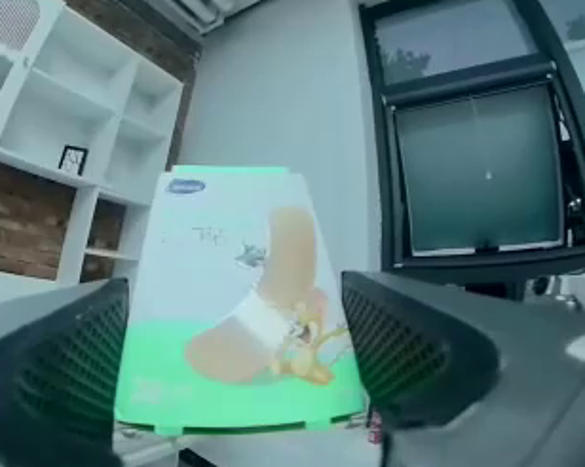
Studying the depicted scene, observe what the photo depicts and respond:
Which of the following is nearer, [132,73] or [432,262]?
[132,73]

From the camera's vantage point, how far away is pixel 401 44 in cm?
142.2

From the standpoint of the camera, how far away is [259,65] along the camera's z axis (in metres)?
1.440

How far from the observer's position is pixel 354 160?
3.695ft

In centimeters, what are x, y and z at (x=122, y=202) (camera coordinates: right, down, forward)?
(-75.4, -10.7, 114.5)

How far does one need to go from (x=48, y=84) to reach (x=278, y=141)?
1.036 m

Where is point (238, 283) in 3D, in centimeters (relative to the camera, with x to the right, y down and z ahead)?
(-1.8, 1.7, 9.9)

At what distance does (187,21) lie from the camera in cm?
153.4

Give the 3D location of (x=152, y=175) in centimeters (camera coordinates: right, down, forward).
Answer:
(-64.6, -24.8, 121.6)

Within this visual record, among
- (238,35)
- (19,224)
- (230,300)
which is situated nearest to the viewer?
(230,300)

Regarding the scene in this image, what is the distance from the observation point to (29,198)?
2.991 ft

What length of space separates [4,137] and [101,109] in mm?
426

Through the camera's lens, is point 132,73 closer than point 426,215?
Yes

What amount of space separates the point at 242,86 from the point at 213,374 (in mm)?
1666

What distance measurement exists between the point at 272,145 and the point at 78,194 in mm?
927

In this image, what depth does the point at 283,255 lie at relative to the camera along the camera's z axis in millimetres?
105

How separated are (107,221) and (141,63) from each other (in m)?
0.816

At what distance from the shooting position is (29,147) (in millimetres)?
826

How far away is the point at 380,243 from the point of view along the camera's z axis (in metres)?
1.286

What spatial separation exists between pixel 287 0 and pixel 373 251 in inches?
60.31

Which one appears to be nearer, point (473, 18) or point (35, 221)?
point (35, 221)

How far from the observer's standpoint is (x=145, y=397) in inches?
2.91

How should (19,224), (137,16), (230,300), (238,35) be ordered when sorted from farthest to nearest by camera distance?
(238,35), (137,16), (19,224), (230,300)
